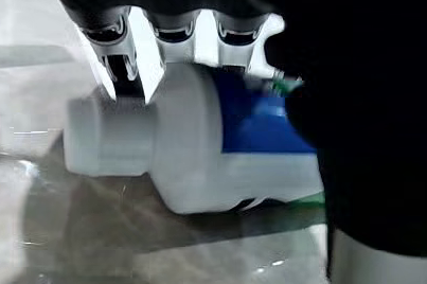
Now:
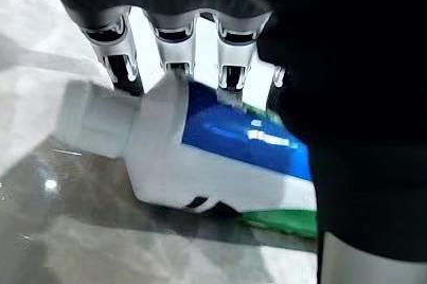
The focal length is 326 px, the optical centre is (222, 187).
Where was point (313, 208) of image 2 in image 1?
hidden
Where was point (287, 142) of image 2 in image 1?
hidden
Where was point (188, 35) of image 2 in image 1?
on the gripper
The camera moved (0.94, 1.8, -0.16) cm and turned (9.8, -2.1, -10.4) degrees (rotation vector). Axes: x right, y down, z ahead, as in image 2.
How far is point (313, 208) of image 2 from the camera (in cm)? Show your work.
In image 1: hidden, so can't triangulate
Depth by eye ≈ 15.3 cm
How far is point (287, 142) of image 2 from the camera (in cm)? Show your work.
In image 1: hidden, so can't triangulate
Depth by eye ≈ 14.6 cm
